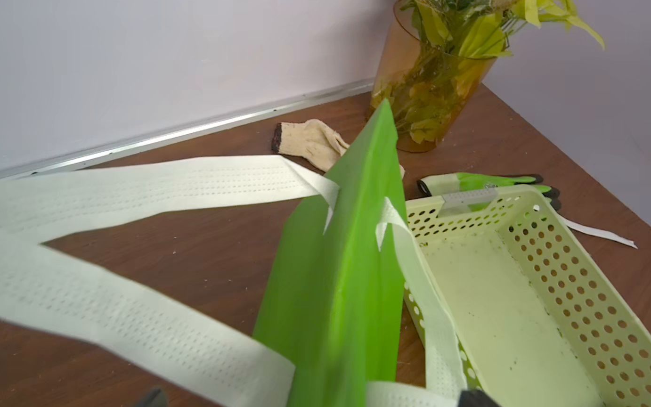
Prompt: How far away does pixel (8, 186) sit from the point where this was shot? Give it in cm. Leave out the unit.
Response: 10.8

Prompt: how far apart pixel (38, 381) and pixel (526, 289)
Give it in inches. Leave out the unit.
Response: 22.2

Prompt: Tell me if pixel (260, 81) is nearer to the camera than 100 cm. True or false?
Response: true

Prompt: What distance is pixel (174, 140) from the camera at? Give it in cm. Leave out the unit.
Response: 46.9

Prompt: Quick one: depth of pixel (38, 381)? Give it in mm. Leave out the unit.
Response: 276

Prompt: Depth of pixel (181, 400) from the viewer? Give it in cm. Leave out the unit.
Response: 29.1

